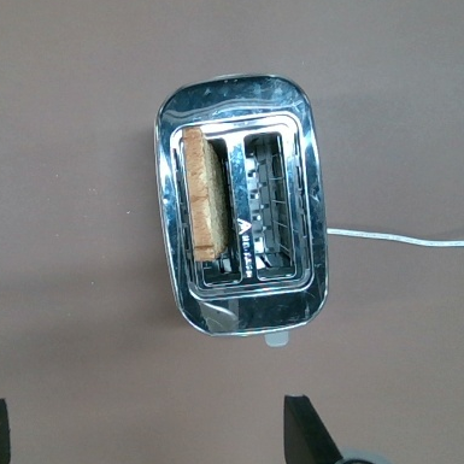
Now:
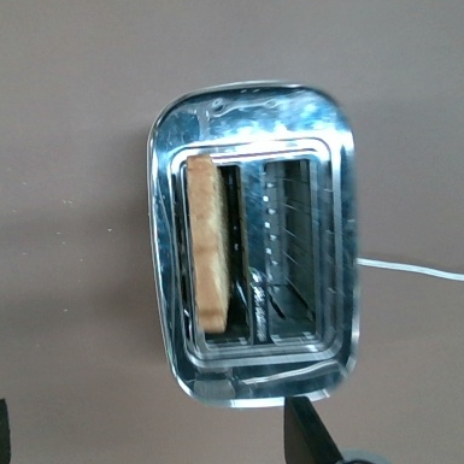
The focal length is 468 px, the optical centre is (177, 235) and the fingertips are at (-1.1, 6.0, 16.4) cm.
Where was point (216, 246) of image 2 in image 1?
[207, 196]
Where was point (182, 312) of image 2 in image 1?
[185, 258]
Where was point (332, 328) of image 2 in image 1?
[307, 268]
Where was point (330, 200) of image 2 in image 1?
[299, 163]
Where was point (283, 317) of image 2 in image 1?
[270, 267]
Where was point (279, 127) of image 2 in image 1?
[254, 107]
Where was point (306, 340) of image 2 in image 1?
[287, 279]
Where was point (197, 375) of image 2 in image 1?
[198, 307]
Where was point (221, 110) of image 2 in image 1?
[209, 96]
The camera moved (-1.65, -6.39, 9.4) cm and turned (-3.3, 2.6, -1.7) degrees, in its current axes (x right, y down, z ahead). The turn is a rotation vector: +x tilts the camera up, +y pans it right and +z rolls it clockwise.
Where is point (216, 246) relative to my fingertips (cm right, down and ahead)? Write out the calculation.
Same point in image 1: (207, 196)
Lens distortion: small
Without the rotation = (207, 196) rotated by (3.3, -2.6, 1.7) degrees = (187, 169)
Parallax in y = 169 - 246 = -77 px
Pixels from centre = 169 - 235 = -66 px
Depth = (focal length * move down - pixels from centre * move ahead) / parallax = (468 * (-6.39) - (-66) * 9.4) / (-77) = (-2990.52 - (-620.4)) / (-77) = -2370.12 / (-77) = 30.8 cm
Right of the camera = (x - centre x) * depth / focal length = (216 - 177) * 30.8 / 468 = 2.6 cm
Down from the camera = (y - centre y) * depth / focal length = (246 - 235) * 30.8 / 468 = 0.7 cm
From the fingertips = (right, down, depth) - fingertips = (2.6, 0.7, 30.8) - (-1.1, 6.0, 16.4) = (3.7, -5.3, 14.4) cm
If I closed now, would that point be between the fingertips? no
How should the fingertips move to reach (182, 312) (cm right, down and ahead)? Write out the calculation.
Same point in image 1: (185, 258)
Lens distortion: small
Without the rotation = (185, 258) rotated by (3.3, -2.6, 1.7) degrees = (163, 231)
Parallax in y = 231 - 312 = -81 px
Pixels from centre = 231 - 235 = -4 px
Depth = (focal length * move down - pixels from centre * move ahead) / parallax = (468 * (-6.39) - (-4) * 9.4) / (-81) = (-2990.52 - (-37.6)) / (-81) = -2952.92 / (-81) = 36.5 cm
Right of the camera = (x - centre x) * depth / focal length = (182 - 177) * 36.5 / 468 = 0.4 cm
Down from the camera = (y - centre y) * depth / focal length = (312 - 235) * 36.5 / 468 = 6.0 cm
From the fingertips = (right, down, depth) - fingertips = (0.4, 6.0, 36.5) - (-1.1, 6.0, 16.4) = (1.5, 0.0, 20.1) cm
If I closed now, would that point be between the fingertips? no
